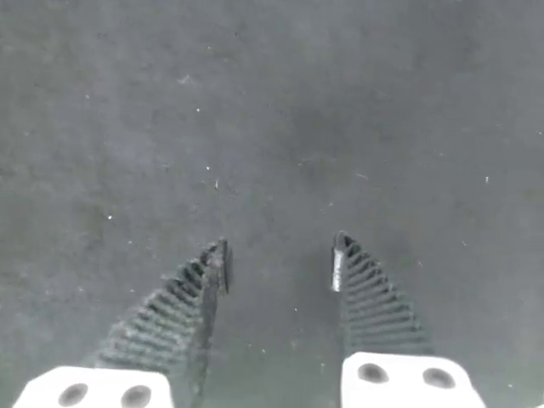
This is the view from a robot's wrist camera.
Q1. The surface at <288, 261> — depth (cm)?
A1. 17.9

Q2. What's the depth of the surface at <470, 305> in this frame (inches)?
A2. 7.6

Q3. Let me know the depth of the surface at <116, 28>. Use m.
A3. 0.152

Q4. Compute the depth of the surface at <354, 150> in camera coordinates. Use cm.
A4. 17.2

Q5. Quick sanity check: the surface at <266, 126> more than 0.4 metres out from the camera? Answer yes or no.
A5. No.

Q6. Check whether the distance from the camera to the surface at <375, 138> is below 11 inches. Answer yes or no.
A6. Yes.

